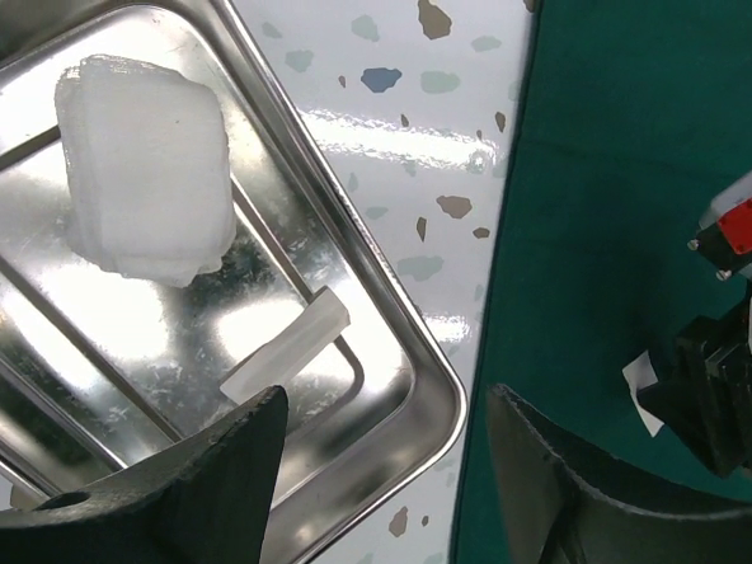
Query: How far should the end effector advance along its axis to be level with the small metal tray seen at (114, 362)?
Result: About 1.8 inches
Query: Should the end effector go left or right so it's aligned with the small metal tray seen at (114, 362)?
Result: Left
